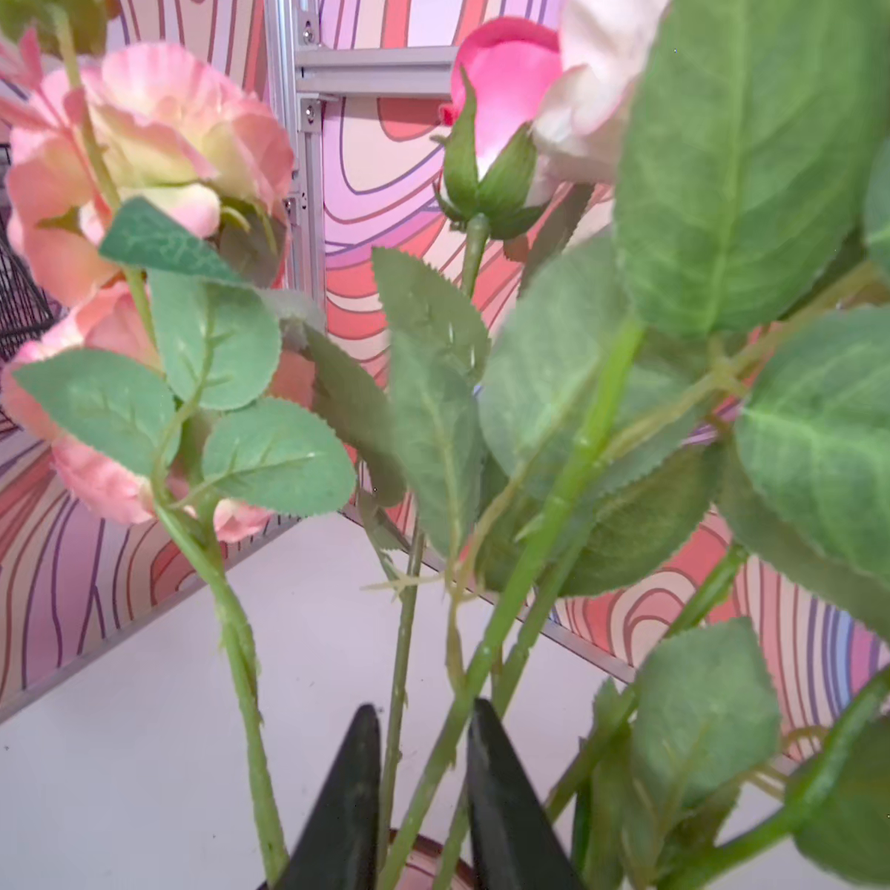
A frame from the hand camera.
Seen from the camera, is the motion left or right when the hand shifts sideways from where the green stem seen at (808, 792) is to where the tall cream-white rose seen at (610, 69) is? Left.
If the green stem seen at (808, 792) were mistakenly moved to exactly where the tall cream-white rose seen at (610, 69) is, would it shift to the right or left? Left.
